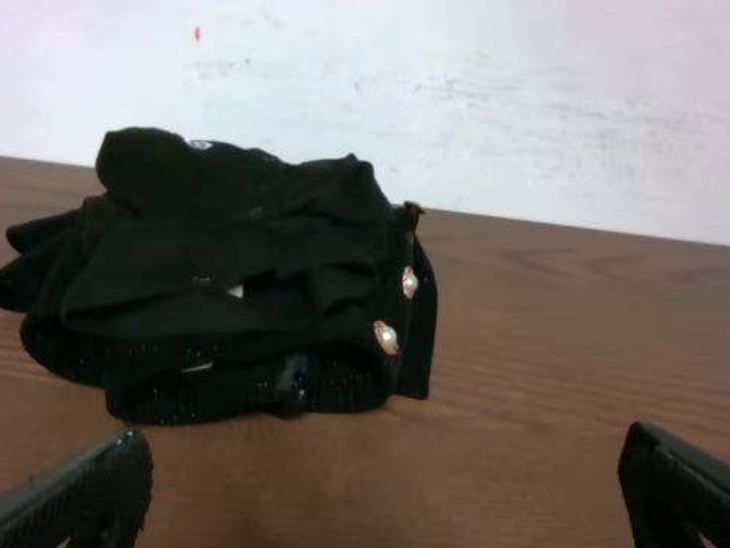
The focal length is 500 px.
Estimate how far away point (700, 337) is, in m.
0.454
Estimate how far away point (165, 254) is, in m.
0.310
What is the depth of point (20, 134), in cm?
58.4
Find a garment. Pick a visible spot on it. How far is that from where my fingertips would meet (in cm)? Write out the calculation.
Where the fingertips would meet: pixel (371, 449), depth ~ 9.5 cm
Garment: pixel (209, 288), depth ~ 30.0 cm
Forward = object depth - fingertip depth = 30.0 - 9.5 = 20.5 cm
Right of the fingertips ~ -10.1 cm
Down from the fingertips ~ -2.5 cm
Distance = sqrt(forward**2 + right**2 + down**2) = sqrt(20.5**2 + (-10.1)**2 + (-2.5)**2) = 23.0 cm
